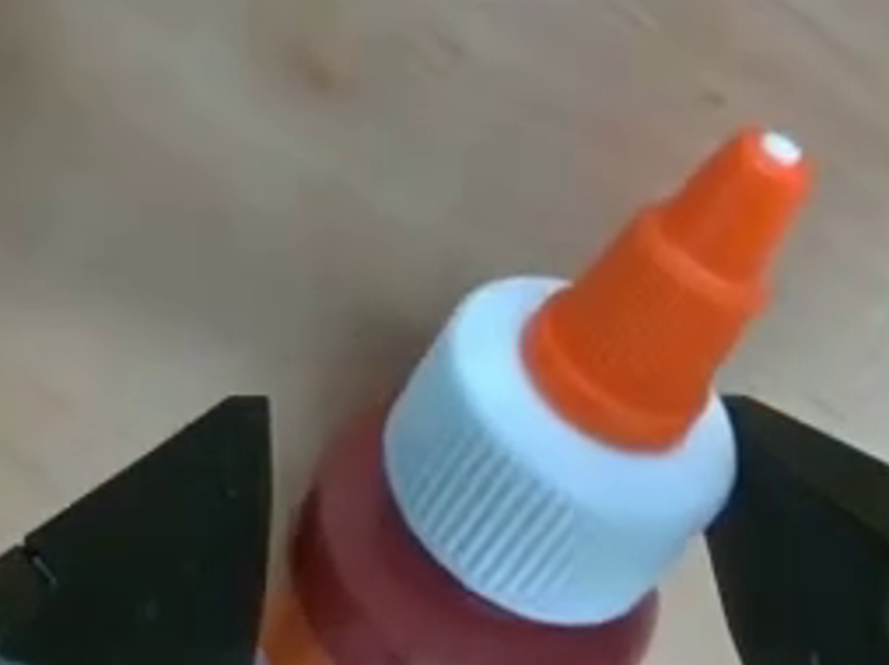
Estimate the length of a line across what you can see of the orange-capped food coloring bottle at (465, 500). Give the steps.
Actual span ≈ 3.0 cm
Opposite edges: (343, 435), (652, 599)
Span in pixels = √((652 − 343)² + (599 − 435)²) = 350 px
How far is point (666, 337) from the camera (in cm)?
8.2
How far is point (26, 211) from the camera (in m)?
0.12
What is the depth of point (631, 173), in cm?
10.2
